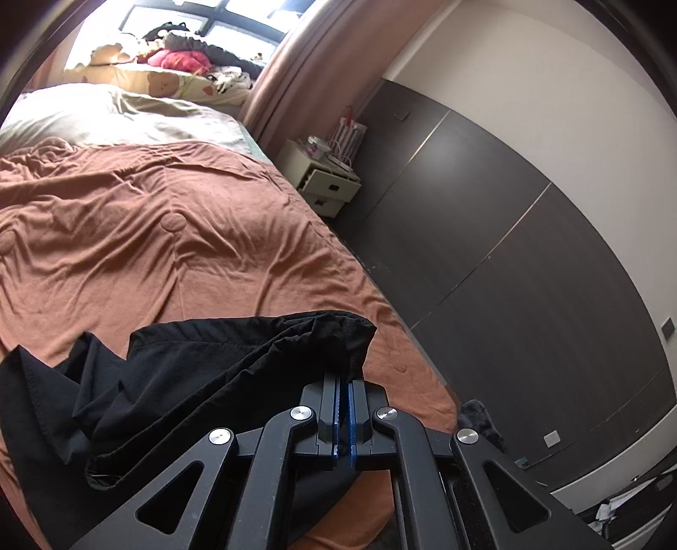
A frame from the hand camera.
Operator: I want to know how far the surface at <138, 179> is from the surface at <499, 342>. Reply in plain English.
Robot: A straight line from the surface at <138, 179> to the surface at <499, 342> would be 157.1 centimeters long.
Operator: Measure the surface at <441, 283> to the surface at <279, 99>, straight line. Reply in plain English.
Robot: Measured in 3D, the distance from the surface at <441, 283> to the surface at <279, 99> is 134.4 centimeters.
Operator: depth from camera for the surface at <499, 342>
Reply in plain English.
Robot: Measured from the camera, the surface at <499, 342> is 115.2 centimeters away.
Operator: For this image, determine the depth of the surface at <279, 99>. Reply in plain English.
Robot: The camera is separated from the surface at <279, 99> by 108.8 centimeters.
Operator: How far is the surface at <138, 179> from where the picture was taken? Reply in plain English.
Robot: The estimated depth of the surface at <138, 179> from the camera is 42.2 centimeters.
